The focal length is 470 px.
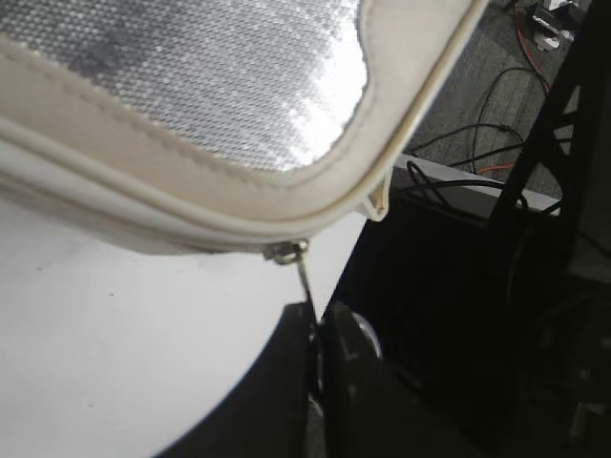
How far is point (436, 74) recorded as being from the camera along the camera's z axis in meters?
0.12

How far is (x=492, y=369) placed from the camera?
42.5 cm

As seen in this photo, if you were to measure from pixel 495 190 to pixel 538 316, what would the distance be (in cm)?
24.7

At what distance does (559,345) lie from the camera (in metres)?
0.38

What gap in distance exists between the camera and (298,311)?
112mm

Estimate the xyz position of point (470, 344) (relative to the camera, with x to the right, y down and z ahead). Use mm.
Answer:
(157, 126, 452)

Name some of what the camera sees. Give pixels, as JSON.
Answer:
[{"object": "slider", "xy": [286, 251]}]

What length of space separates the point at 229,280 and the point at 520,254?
0.30m

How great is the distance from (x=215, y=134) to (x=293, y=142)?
0.73 inches

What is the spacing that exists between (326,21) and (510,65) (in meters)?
1.25

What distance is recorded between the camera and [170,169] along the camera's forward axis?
100 mm

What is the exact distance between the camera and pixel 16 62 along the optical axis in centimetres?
8.9

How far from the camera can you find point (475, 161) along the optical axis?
117.5cm

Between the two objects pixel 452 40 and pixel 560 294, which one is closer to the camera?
pixel 452 40

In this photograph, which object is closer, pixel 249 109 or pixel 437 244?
pixel 249 109

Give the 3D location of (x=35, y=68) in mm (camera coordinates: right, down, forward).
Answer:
(-52, -28, 91)

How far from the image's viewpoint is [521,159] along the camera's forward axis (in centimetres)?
45.7

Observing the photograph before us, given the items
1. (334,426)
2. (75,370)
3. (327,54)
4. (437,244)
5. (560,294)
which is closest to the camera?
(334,426)
